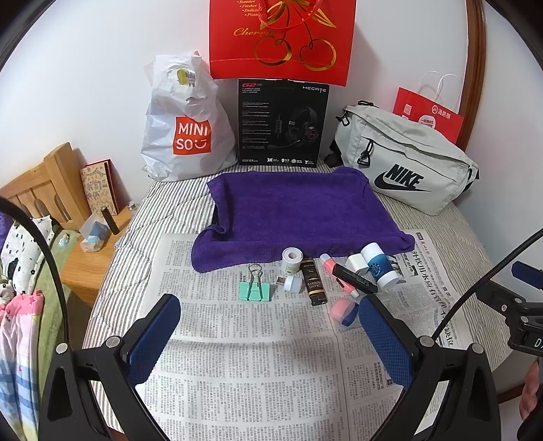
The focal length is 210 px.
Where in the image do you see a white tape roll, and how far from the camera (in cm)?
(291, 258), 30.3 cm

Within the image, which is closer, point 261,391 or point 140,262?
point 261,391

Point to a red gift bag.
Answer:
(281, 35)

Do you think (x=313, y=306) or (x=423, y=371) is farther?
(x=313, y=306)

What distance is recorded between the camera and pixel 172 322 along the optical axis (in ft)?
0.30

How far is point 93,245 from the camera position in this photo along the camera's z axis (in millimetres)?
510

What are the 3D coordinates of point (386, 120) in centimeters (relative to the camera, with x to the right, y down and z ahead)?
(27.4, -24.5, 41.6)

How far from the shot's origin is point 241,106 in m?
0.45

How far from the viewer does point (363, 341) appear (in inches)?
9.06

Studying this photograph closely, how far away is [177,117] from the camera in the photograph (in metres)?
0.39

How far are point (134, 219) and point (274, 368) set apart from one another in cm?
39.7

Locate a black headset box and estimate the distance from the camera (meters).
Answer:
(281, 121), 0.476 meters

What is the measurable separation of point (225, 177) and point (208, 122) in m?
0.13

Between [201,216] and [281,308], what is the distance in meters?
0.24

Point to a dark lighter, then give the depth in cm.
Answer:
(314, 282), 29.6 cm

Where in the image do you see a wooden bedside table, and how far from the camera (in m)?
(88,257), 0.505 m

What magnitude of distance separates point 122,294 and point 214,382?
20.2 cm

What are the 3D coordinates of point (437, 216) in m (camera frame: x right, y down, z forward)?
(0.451, -0.020, 0.453)

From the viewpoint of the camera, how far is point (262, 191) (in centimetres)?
46.2

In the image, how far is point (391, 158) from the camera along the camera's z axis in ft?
1.41

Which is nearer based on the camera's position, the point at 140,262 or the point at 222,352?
the point at 222,352

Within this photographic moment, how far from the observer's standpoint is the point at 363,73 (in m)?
0.46

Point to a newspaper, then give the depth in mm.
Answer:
[245, 358], 213 mm
